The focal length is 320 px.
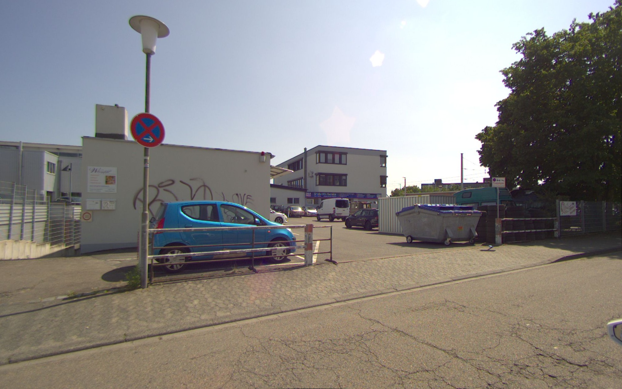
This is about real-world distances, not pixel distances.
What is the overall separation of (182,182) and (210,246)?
197 inches

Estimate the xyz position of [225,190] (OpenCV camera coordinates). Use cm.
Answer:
(-320, -23, 1161)

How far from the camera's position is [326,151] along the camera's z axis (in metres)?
52.1

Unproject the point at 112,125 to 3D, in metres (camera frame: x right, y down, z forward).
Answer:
(-6.64, -2.26, 10.56)

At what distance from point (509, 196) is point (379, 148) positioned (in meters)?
38.9

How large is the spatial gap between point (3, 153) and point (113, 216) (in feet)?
142

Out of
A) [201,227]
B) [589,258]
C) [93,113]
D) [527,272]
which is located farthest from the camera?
[93,113]

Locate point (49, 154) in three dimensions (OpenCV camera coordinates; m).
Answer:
(-35.35, -5.41, 42.78)

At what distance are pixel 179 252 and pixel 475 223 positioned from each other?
10943mm

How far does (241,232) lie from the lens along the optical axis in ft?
23.9

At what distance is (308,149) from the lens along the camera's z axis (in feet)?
181

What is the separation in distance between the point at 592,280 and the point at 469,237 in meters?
5.54

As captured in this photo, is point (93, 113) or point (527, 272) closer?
point (527, 272)

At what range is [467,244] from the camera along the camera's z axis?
1066 centimetres

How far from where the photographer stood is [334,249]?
9.94 meters

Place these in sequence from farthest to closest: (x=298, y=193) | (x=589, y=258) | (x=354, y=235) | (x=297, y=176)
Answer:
1. (x=297, y=176)
2. (x=298, y=193)
3. (x=354, y=235)
4. (x=589, y=258)

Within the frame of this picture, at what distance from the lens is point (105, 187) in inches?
403

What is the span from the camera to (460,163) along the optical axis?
157 feet

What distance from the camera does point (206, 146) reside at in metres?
11.4

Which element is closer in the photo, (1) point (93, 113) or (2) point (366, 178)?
(1) point (93, 113)

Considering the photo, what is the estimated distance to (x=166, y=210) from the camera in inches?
257

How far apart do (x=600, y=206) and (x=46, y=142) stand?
214ft
